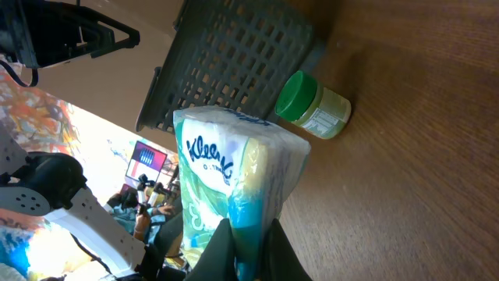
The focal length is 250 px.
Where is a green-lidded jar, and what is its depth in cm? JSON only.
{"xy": [310, 105], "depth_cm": 31.8}
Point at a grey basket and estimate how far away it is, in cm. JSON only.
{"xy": [242, 46], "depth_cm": 50.5}
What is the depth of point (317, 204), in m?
0.318
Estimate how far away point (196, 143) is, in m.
0.097
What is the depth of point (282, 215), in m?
0.383
